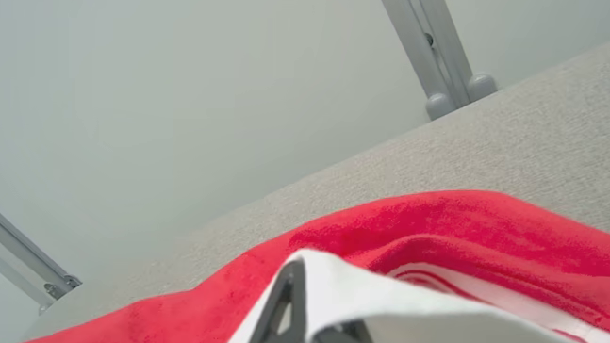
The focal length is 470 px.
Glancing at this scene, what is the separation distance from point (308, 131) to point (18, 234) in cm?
75.9

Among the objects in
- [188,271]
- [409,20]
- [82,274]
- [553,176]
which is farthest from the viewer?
[82,274]

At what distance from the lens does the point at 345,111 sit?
81.9 cm

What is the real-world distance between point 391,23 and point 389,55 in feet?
0.155

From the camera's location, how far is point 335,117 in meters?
0.828

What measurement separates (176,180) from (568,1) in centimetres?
72.7

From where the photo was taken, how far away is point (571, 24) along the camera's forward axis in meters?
0.698

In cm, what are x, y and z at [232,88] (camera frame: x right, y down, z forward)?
(-12.6, -14.2, 83.0)

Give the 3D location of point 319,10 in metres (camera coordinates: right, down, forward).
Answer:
(0.021, -0.242, 0.746)

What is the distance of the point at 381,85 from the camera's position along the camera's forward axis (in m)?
0.788

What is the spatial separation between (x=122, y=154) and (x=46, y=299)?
1.365 ft

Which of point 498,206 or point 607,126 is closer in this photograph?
point 498,206

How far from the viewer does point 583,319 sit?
0.175 metres

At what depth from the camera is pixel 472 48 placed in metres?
0.741

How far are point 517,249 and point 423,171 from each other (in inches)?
6.06

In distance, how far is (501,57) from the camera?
0.741 metres

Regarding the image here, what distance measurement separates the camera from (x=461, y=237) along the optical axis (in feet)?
0.716

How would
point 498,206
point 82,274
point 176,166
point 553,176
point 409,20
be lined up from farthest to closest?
point 82,274 > point 176,166 > point 409,20 > point 553,176 > point 498,206

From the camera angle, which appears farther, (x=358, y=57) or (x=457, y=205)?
(x=358, y=57)

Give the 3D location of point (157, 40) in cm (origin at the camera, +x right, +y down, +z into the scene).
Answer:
(-24.8, -21.7, 80.9)

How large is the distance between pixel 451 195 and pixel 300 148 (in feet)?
2.116

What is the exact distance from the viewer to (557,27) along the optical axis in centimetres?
70.4
